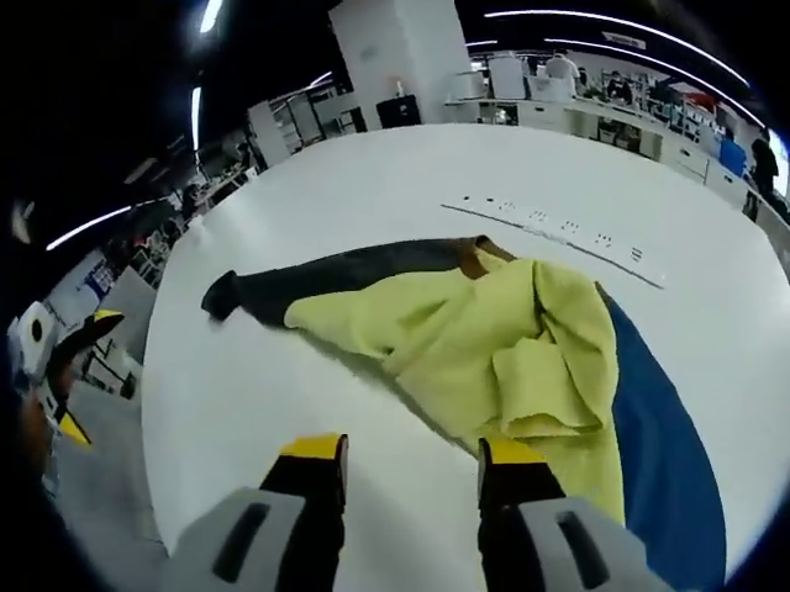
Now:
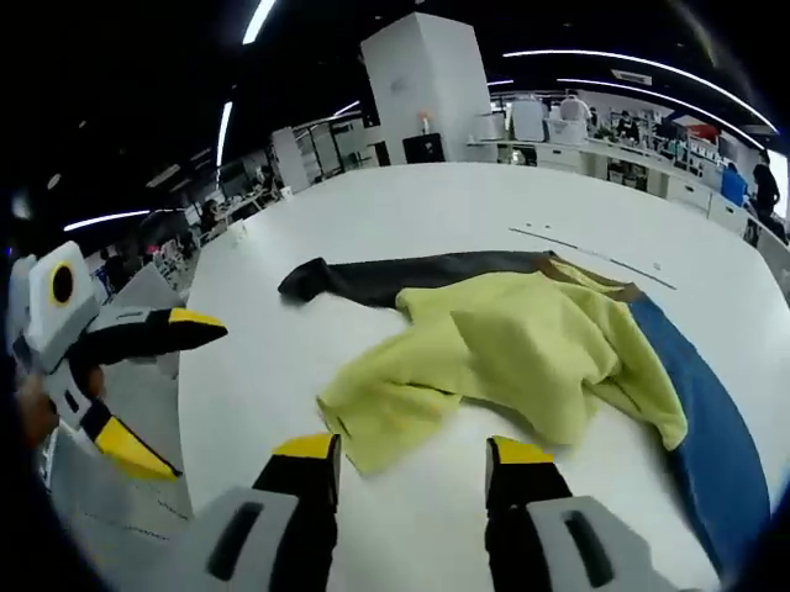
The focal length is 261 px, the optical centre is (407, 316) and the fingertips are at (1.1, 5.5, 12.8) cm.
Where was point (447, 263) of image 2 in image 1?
[348, 266]
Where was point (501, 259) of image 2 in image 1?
[421, 253]
